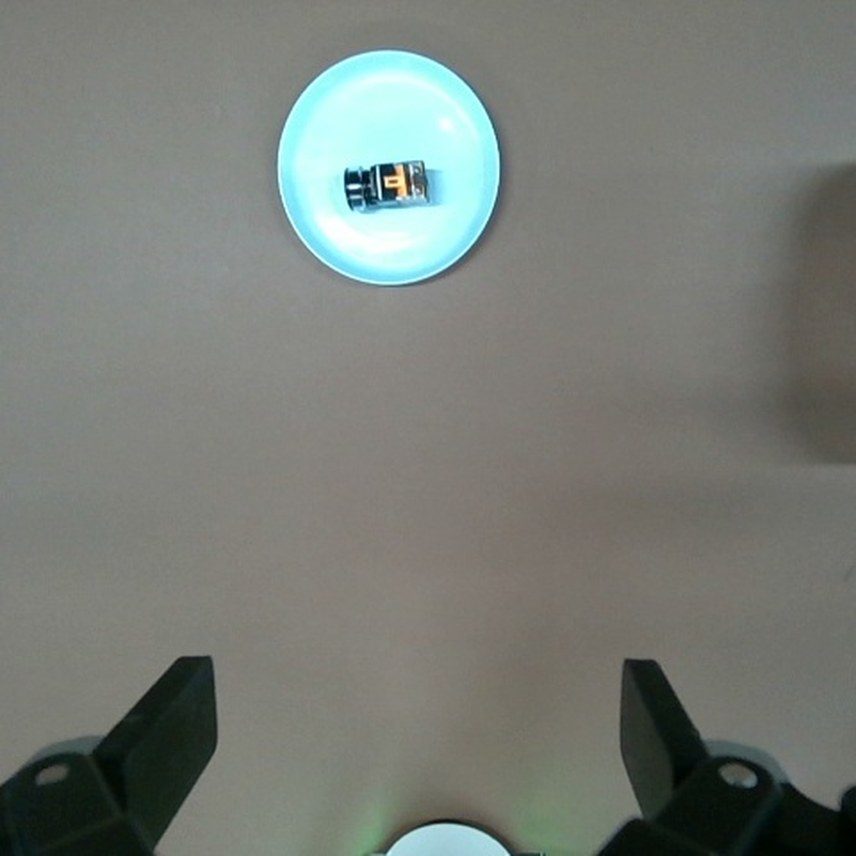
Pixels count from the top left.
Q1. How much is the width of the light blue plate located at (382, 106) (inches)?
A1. roughly 7.2 inches

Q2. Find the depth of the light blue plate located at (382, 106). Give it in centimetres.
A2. Estimated at 57.2 centimetres.

